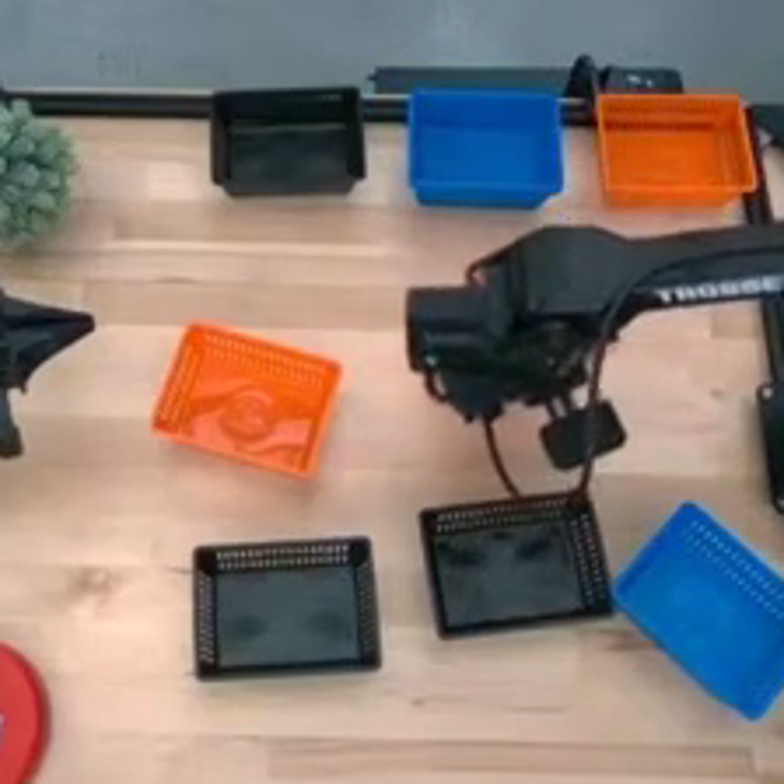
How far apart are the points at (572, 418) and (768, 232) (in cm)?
24.5
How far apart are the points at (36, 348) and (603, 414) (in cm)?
45.1
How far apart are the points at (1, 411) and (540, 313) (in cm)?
40.9
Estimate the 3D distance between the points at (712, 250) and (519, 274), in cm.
12.1
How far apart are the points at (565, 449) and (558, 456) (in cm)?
0.8
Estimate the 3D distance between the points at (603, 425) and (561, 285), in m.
0.197
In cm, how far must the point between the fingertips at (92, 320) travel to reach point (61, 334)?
3.0
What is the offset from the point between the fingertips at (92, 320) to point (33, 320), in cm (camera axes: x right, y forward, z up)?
-4.5, -1.6, 0.0
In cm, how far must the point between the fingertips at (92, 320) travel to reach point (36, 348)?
5.3
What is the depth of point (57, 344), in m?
0.907
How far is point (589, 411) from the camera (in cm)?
87.6
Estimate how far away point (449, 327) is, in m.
0.795
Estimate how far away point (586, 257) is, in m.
0.724
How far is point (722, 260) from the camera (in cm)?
69.2
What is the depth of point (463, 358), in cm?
80.7
